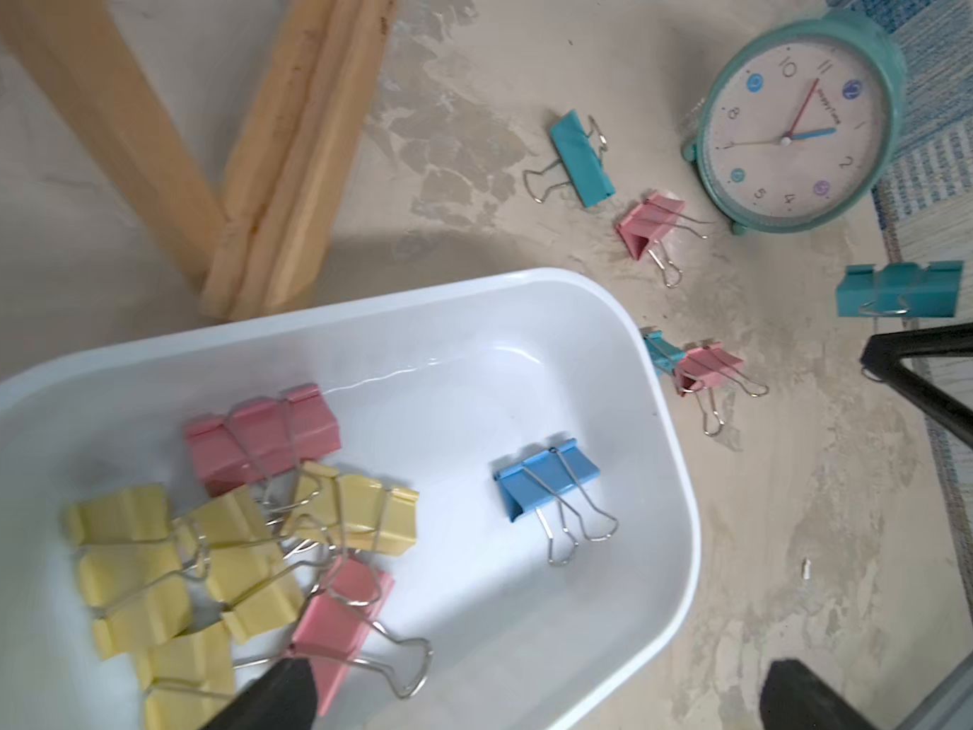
Prompt: If the gripper were moved 0.32 meters forward, would its fingertips stop short of the white storage box near (460, 373)?
a: Yes b: No
Response: b

Prompt: Is the straight-line separation between the pink clip near (252, 443) and the gripper's fingertips at most 0.2 meters?
a: No b: Yes
Response: b

Prompt: quick one: does the blue clip near (578, 157) move right or left to get to the pink clip near (252, 443)?
a: left b: right
Response: a

Prompt: Which way, up or down in the image, would the white storage box near (460, 373) have to slide to end up at the blue clip near (578, 157)?
a: down b: up
Response: b

Prompt: The wooden easel near (243, 237) is where the white storage box near (460, 373) needs to go. Does it have to move closer to the camera or farther from the camera?
a: farther b: closer
Response: b

Prompt: In image coordinates, is the white storage box near (460, 373) located right or left of the pink clip near (252, 443)?
a: right b: left
Response: a

Prompt: Is the pink clip near (252, 443) supposed to come closer to the camera or go farther from the camera to get to the blue clip near (578, 157)?
a: closer b: farther
Response: b

Prompt: Can you tell me which way the gripper should slide sideways to avoid the wooden easel near (243, 237)?
a: right b: left
Response: a

